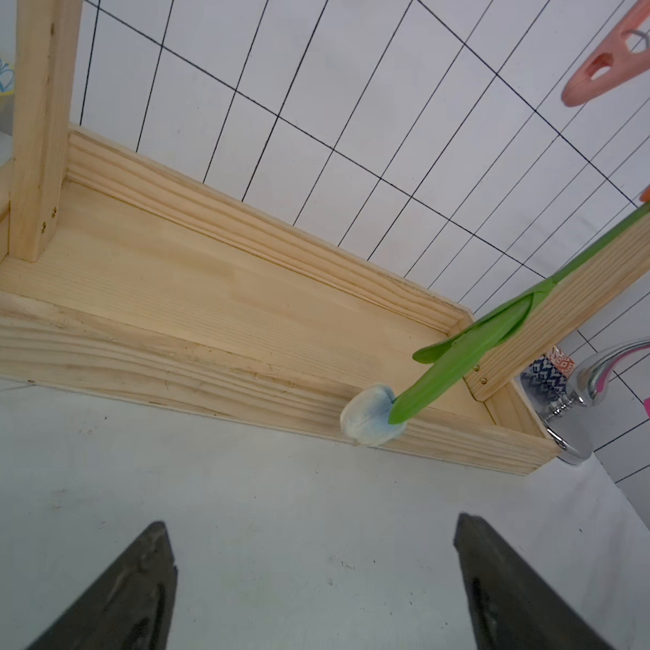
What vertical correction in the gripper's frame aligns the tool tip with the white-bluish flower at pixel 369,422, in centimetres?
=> Down by 7.8cm.
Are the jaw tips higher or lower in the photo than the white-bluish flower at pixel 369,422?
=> Lower.
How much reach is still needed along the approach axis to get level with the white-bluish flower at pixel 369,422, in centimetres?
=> 13.1cm.
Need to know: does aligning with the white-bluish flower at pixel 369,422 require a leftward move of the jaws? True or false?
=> False.
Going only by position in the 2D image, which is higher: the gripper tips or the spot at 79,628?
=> The gripper tips.
